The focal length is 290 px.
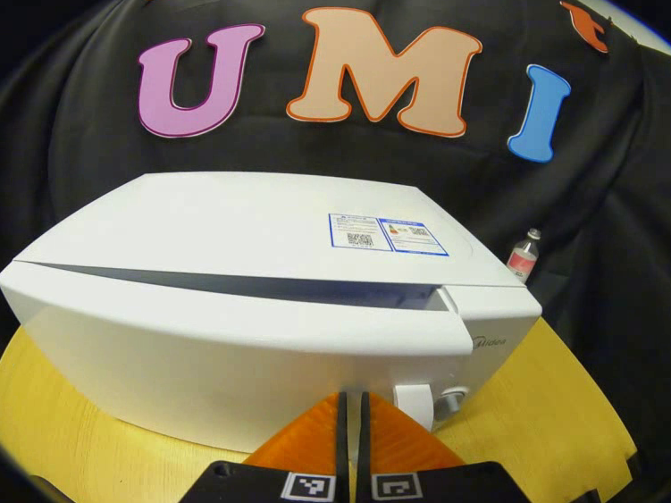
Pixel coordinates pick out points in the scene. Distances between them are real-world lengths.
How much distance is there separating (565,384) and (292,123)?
759mm

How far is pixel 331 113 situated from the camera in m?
0.509

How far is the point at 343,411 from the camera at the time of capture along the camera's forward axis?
0.111 m

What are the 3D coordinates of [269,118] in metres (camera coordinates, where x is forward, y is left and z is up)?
(0.520, 0.139, 0.312)

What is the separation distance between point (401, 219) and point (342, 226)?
0.061m

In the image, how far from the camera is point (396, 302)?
0.542ft

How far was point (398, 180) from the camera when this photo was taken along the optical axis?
584 mm

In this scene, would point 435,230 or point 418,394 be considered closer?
point 418,394

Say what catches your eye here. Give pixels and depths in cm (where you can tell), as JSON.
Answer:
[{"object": "knob", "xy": [450, 403], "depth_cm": 18.5}, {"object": "white microwave", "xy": [248, 306], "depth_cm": 12.4}, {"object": "yellow table", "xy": [70, 449]}, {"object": "bottle", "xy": [524, 255], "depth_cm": 48.8}]

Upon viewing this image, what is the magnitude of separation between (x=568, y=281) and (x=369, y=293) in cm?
91.2

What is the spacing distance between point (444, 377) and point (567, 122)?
2.487 feet

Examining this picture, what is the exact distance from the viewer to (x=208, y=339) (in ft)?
0.361

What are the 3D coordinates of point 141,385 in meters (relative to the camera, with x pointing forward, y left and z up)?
(0.140, 0.135, -0.097)

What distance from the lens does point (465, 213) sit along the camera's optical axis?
2.012ft

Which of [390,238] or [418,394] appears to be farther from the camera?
[390,238]

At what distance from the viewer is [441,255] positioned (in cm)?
19.2

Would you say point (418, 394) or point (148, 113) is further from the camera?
point (148, 113)

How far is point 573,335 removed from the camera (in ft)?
2.295
